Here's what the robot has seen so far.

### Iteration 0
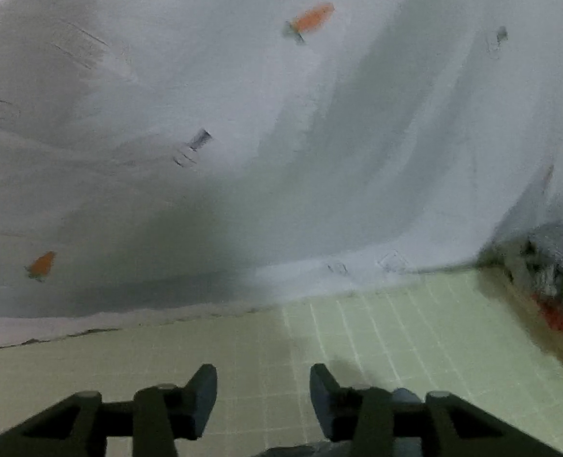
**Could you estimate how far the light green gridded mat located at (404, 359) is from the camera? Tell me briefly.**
The z-distance from the camera to the light green gridded mat located at (404, 359) is 341mm.

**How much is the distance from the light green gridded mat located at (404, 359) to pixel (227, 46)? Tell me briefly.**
The light green gridded mat located at (404, 359) and pixel (227, 46) are 412mm apart.

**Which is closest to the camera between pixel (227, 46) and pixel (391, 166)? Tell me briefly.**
Of pixel (227, 46) and pixel (391, 166), nearest the camera position is pixel (227, 46).


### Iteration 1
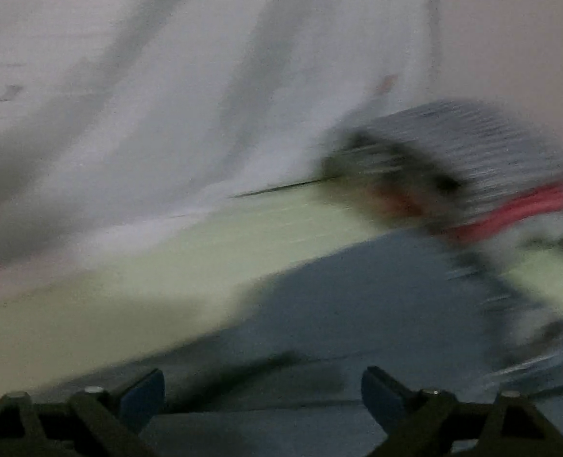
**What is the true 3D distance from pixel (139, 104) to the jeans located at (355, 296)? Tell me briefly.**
The vector from pixel (139, 104) to the jeans located at (355, 296) has a length of 337mm.

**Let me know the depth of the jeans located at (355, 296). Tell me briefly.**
The distance from the camera to the jeans located at (355, 296) is 314mm.

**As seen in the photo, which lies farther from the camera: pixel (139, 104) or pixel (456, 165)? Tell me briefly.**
Checking pixel (139, 104) against pixel (456, 165), the farther from the camera turns out to be pixel (139, 104).


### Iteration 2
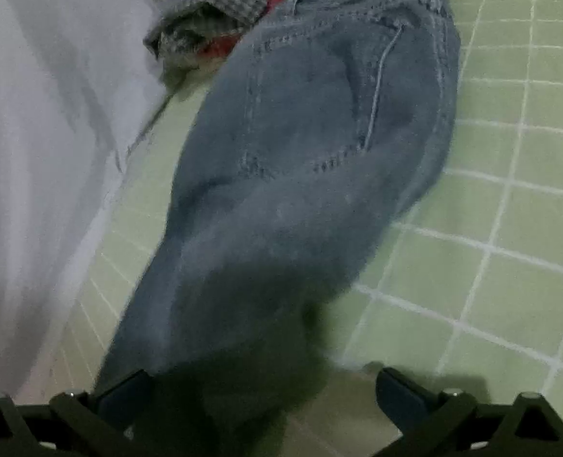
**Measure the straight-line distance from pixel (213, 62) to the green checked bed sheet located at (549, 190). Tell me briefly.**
The distance of pixel (213, 62) from the green checked bed sheet located at (549, 190) is about 459mm.

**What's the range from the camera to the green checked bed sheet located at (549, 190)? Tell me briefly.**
The depth of the green checked bed sheet located at (549, 190) is 131mm.

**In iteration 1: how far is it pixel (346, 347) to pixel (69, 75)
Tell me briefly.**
The real-world distance between pixel (346, 347) and pixel (69, 75) is approximately 411mm.

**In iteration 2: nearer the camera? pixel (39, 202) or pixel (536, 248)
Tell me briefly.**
For pixel (39, 202) versus pixel (536, 248), closer to the camera is pixel (536, 248).


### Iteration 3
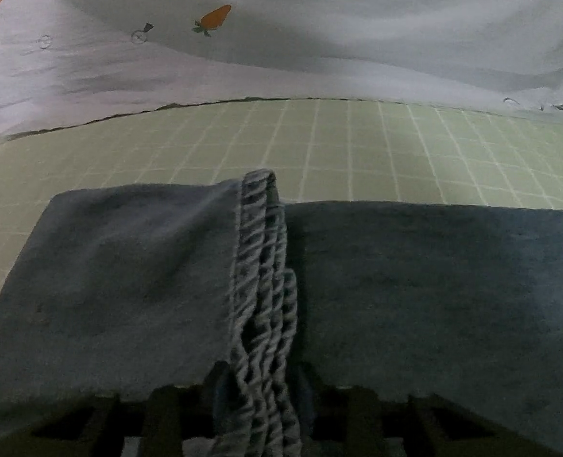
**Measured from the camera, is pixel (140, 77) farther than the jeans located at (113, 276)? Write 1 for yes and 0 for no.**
1


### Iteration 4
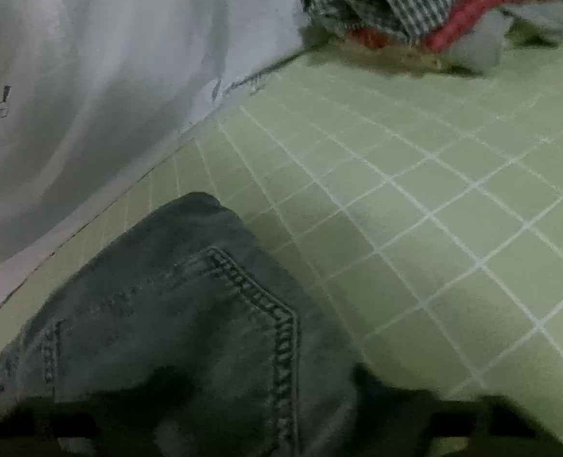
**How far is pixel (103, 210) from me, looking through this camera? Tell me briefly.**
The camera sees pixel (103, 210) at a depth of 481mm.

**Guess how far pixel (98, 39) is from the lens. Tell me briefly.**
Seen from the camera, pixel (98, 39) lies at a depth of 424mm.

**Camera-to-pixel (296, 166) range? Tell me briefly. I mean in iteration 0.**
Looking through the camera, pixel (296, 166) is about 477mm away.

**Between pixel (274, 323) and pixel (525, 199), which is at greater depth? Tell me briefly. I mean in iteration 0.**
Between pixel (525, 199) and pixel (274, 323), the one that lies farther from the camera is pixel (525, 199).

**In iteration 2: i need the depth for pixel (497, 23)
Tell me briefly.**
In camera coordinates, pixel (497, 23) has a depth of 206mm.

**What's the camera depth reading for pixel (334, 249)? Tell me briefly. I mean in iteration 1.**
The range from the camera to pixel (334, 249) is 419mm.

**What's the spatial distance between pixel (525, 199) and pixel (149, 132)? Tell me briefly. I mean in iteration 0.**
As the crow flies, pixel (525, 199) to pixel (149, 132) is 561mm.

